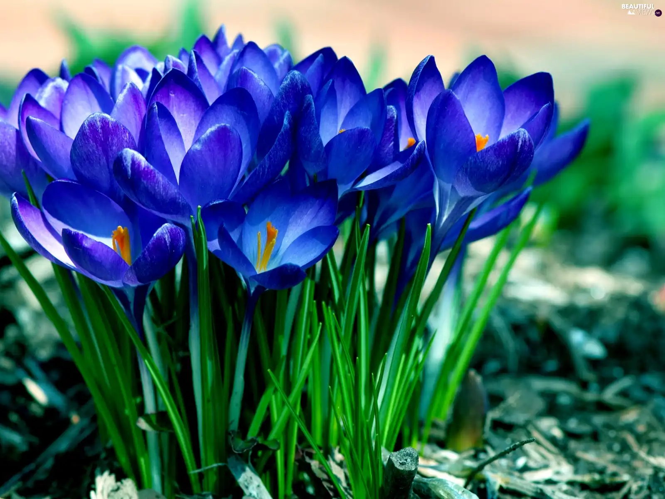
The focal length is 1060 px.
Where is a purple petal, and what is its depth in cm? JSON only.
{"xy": [448, 137], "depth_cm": 29.7}
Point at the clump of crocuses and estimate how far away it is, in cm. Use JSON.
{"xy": [260, 224], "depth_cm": 29.7}
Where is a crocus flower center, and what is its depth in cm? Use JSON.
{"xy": [267, 248], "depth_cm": 29.5}
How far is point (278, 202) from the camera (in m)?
0.29
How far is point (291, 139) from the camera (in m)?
0.29
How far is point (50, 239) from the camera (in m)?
0.30
